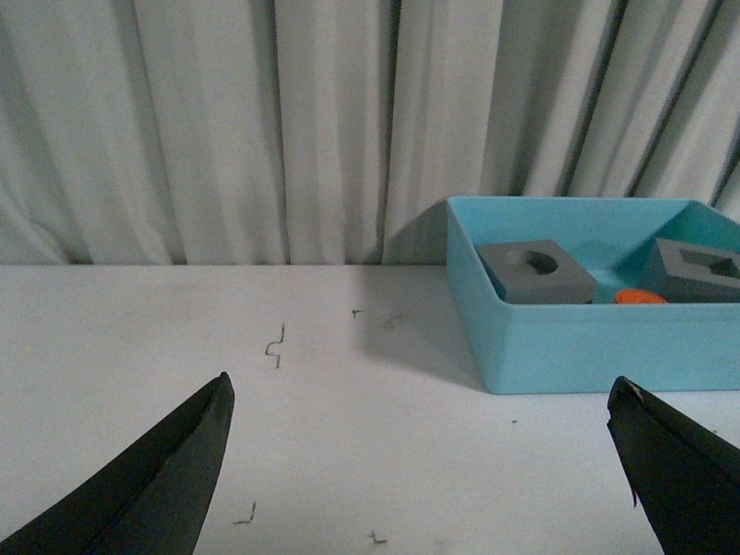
gripper tip distance to the box @ 579,341:
12.7in
